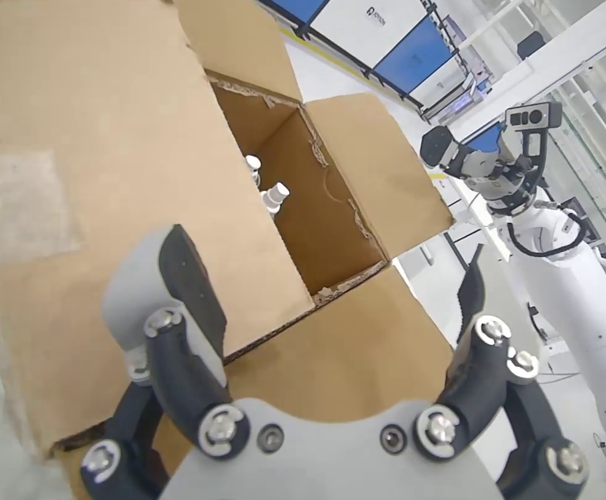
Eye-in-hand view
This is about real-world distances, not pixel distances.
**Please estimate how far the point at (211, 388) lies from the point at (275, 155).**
Close to 37.1 centimeters.

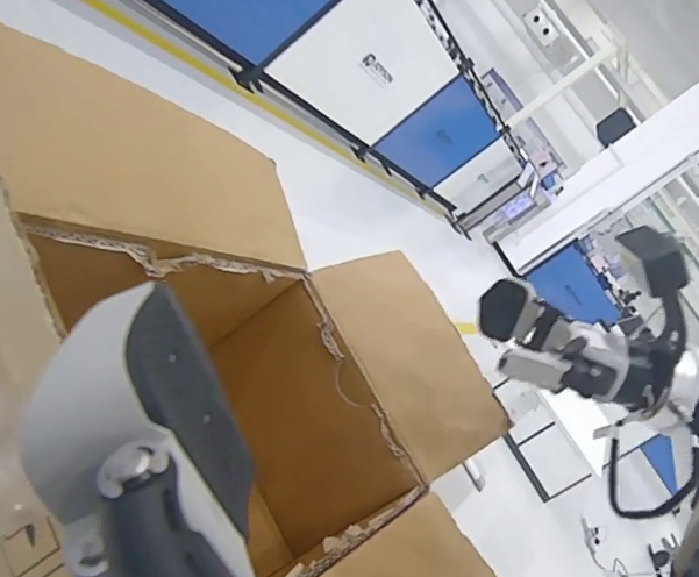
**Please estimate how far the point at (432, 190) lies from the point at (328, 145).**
Close to 157.3 centimeters.

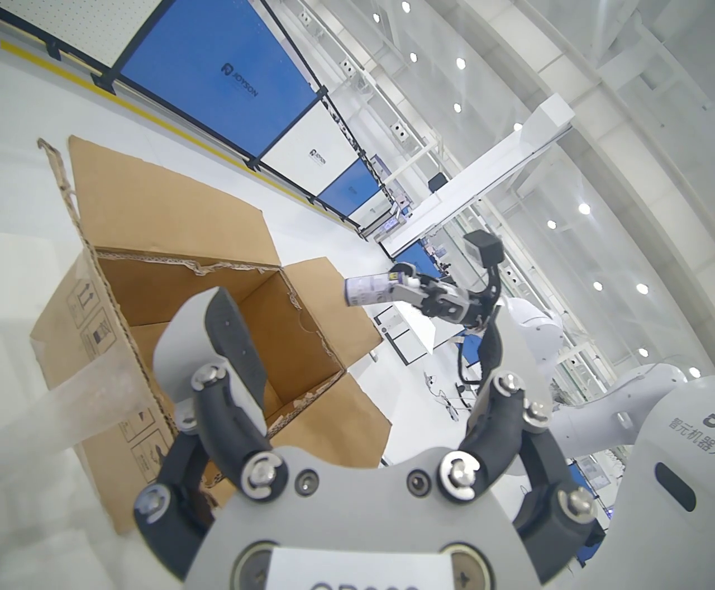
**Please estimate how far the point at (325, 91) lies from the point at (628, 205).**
Close to 517.2 centimeters.

